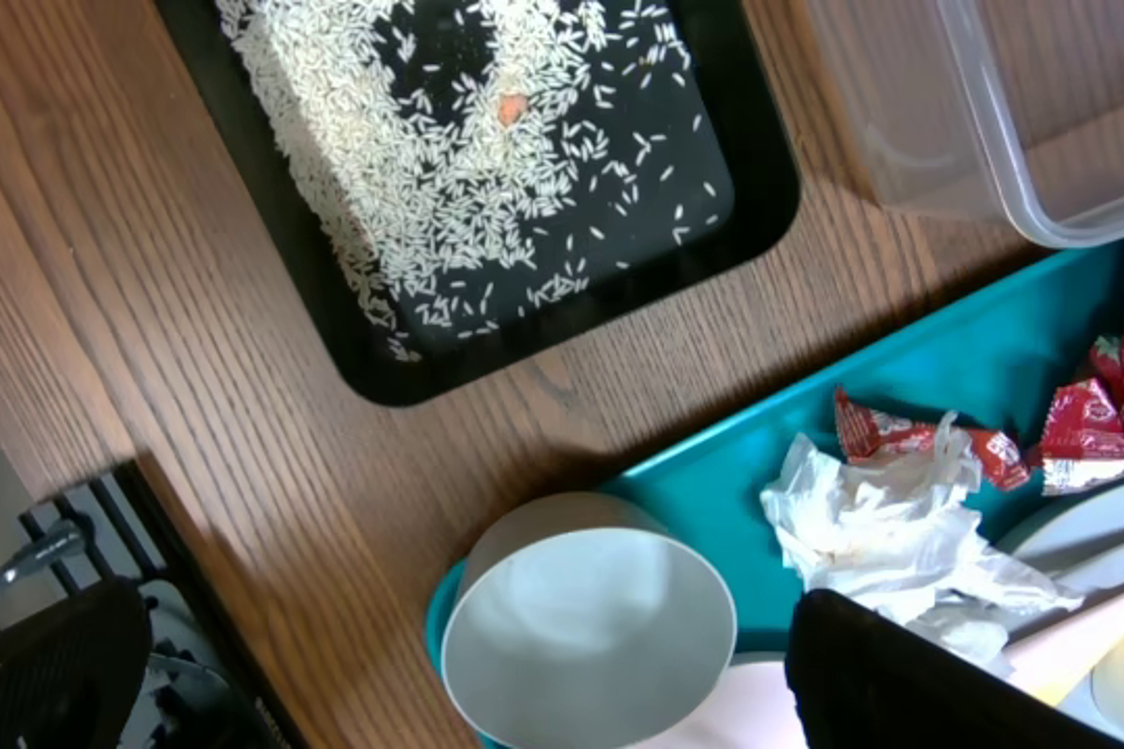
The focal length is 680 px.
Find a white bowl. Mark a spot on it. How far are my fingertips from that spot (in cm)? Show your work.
Where the fingertips would meet: pixel (463, 615), depth ~ 9.5 cm
White bowl: pixel (590, 631), depth ~ 32.5 cm
Ahead = object depth - fingertip depth = 32.5 - 9.5 = 23.0 cm
Right of the fingertips ~ 5.9 cm
Down from the fingertips ~ 8.9 cm
Distance = sqrt(ahead**2 + right**2 + down**2) = sqrt(23.0**2 + 5.9**2 + 8.9**2) = 25.4 cm
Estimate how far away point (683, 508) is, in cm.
31.3
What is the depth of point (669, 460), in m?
0.31
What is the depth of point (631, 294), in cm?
28.6
